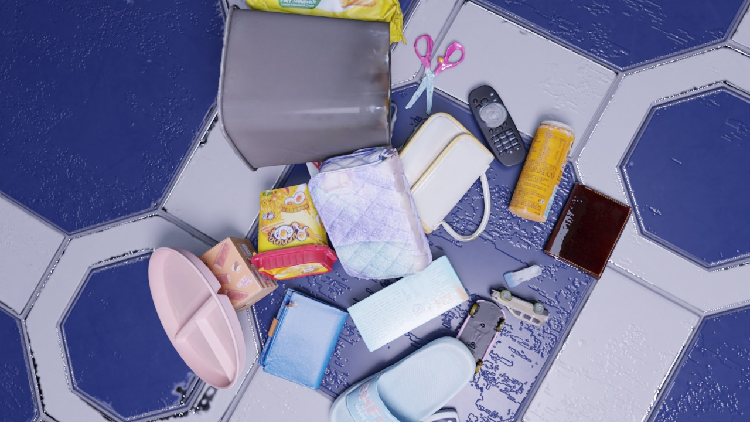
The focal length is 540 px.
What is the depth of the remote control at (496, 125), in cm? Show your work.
Opposite edges: (477, 86), (516, 164)
Real span parallel to the image plane ≈ 13.6 cm
Span in pixels = sqrt((516 - 477)^2 + (164 - 86)^2) = 87 px
Depth = focal length * real span / span in pixels = 540 * 13.6 / 87 = 84.4 cm
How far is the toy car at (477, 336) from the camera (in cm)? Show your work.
Opposite edges: (504, 314), (474, 371)
Real span parallel to the image plane ≈ 9.7 cm
Span in pixels = sqrt((504 - 474)^2 + (371 - 314)^2) = 64 px
Depth = focal length * real span / span in pixels = 540 * 9.7 / 64 = 81.8 cm
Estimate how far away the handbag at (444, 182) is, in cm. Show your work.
Opposite edges: (449, 114), (449, 234)
Real span parallel to the image plane ≈ 18.3 cm
Span in pixels = 234 - 114 = 120 px
Depth = focal length * real span / span in pixels = 540 * 18.3 / 120 = 82.3 cm
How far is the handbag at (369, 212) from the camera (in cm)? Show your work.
Opposite edges: (347, 154), (389, 278)
Real span parallel to the image plane ≈ 19.0 cm
Span in pixels = sqrt((389 - 347)^2 + (278 - 154)^2) = 131 px
Depth = focal length * real span / span in pixels = 540 * 19.0 / 131 = 78.3 cm
